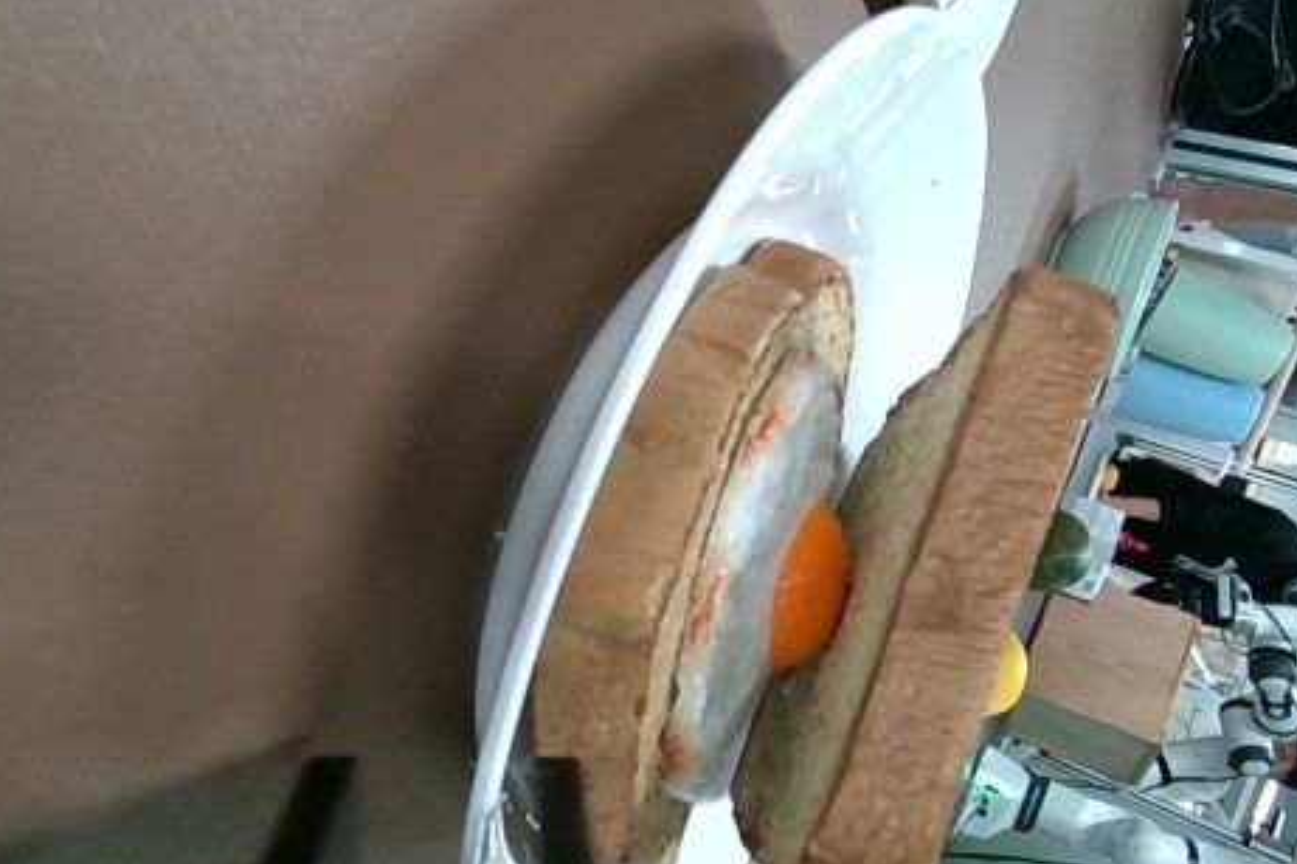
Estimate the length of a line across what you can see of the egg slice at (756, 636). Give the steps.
Real size ≈ 8.6 cm
Edge pixels: (710, 798), (832, 370)
Apparent size = √((832 - 710)² + (798 - 370)²) = 445 px
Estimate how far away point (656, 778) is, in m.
0.181
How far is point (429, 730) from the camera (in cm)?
18.8
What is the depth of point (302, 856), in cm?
13.2
